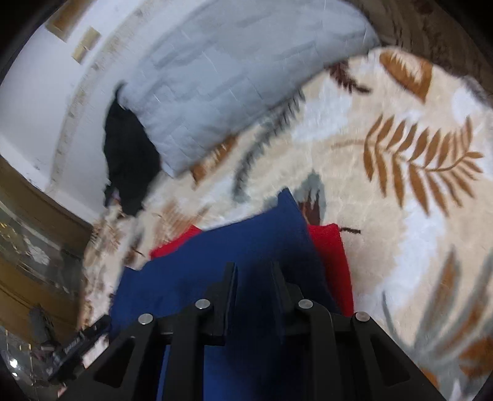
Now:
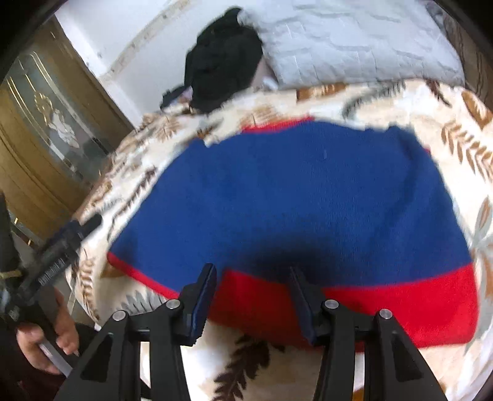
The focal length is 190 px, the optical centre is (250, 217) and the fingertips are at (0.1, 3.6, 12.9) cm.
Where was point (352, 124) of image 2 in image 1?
[240, 211]
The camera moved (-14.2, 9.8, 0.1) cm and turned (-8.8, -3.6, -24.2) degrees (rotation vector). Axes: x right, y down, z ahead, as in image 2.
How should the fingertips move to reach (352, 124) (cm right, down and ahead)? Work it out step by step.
Same point in image 1: (240, 211)
Lens distortion: too large to triangulate
Depth ≈ 23.6 cm
Right of the camera ≈ 15.9 cm
Down from the camera ≈ -14.4 cm
From the fingertips = (right, down, depth) − fingertips = (15.9, -14.4, 23.6) − (0.1, 3.6, 12.9) = (15.8, -18.0, 10.7) cm
Between the fingers? no
